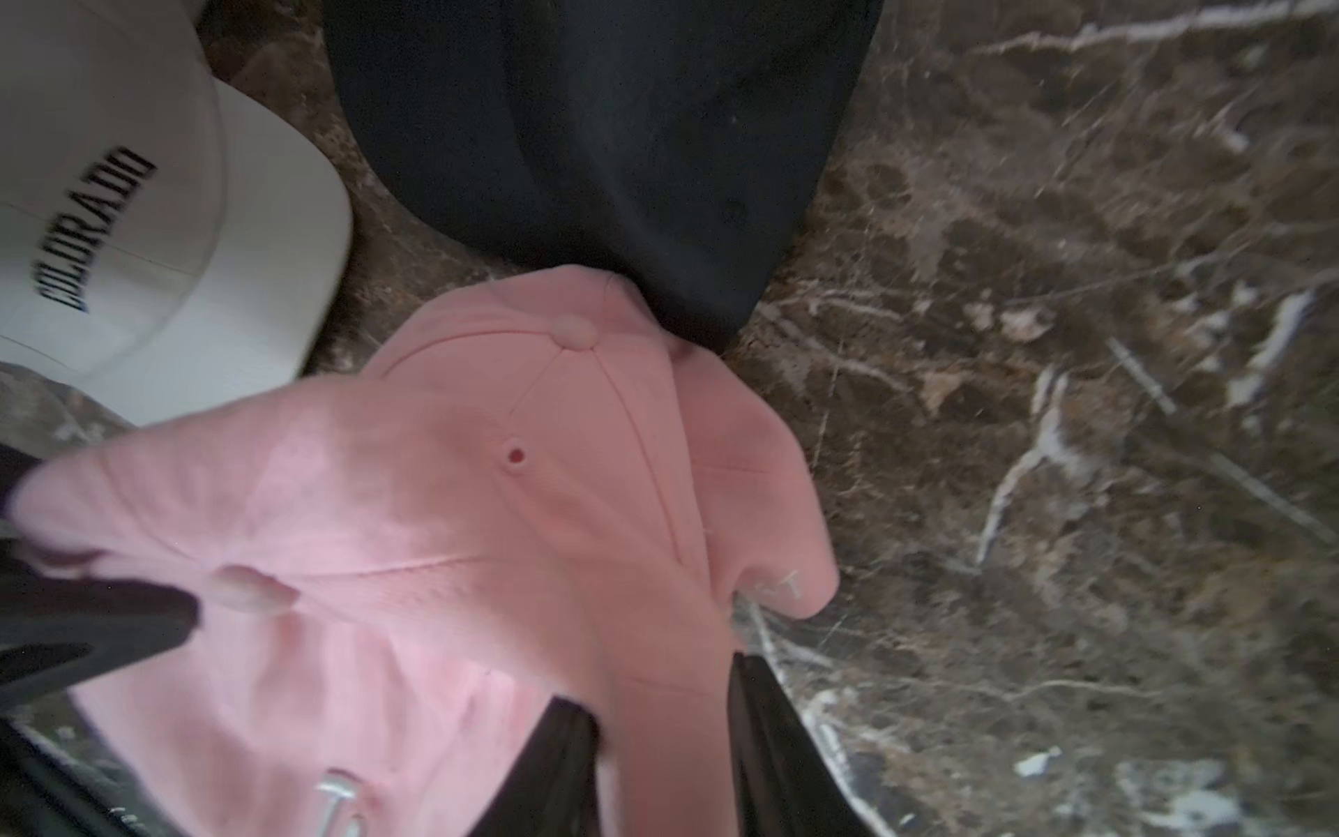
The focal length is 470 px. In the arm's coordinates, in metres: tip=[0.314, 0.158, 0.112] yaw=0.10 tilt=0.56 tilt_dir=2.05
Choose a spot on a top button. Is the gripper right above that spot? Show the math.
Top button: pixel (574, 333)
Going straight down, the gripper lands at: (725, 561)
Offset right in the image ≈ -0.039 m
Offset up in the image ≈ 0.077 m
Image right, in the arm's axes = (cos(yaw), sin(yaw)) = (cos(0.10), sin(0.10)) = (0.995, 0.100)
Image up, in the arm's axes = (-sin(yaw), cos(yaw)) = (-0.100, 0.995)
Move = offset right · image right + offset up · image up = -0.039 · (0.995, 0.100) + 0.077 · (-0.100, 0.995) = (-0.047, 0.073) m
New position = tip + move = (0.314, 0.158) + (-0.047, 0.073) = (0.267, 0.231) m
Distance to move = √((-0.047)² + 0.073²) = 0.087 m
Lined up (within 0.02 m)? 0.087 ≥ 0.02, so no
